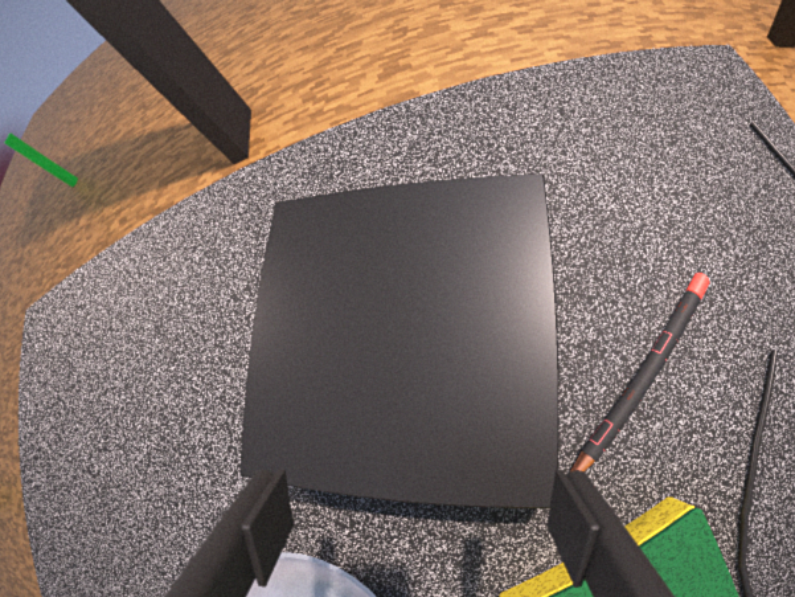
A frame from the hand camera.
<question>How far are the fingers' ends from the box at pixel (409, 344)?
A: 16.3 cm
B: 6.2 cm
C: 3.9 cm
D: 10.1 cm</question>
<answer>D</answer>
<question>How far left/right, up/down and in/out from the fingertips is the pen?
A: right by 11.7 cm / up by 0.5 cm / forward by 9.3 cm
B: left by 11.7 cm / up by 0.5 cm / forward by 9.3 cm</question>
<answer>A</answer>
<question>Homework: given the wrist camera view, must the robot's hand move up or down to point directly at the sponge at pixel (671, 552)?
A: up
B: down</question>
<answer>B</answer>
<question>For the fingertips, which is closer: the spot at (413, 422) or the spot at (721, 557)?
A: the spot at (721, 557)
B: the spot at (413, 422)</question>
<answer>B</answer>
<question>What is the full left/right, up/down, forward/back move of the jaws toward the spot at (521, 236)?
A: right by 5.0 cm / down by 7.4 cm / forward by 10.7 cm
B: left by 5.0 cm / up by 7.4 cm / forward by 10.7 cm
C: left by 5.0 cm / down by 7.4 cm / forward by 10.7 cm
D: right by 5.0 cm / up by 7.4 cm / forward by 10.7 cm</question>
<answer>D</answer>
